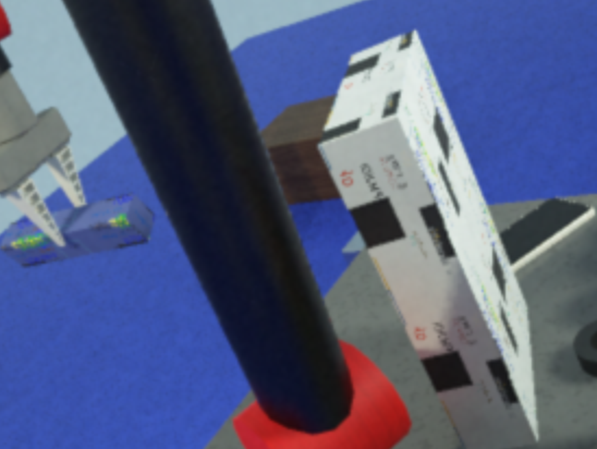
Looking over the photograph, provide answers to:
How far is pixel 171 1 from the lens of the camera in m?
0.387

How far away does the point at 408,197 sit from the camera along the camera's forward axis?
59.2cm

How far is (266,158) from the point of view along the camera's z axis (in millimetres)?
463

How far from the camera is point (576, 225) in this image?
3.035 ft

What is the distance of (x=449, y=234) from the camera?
606 mm

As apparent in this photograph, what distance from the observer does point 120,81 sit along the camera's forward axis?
406mm
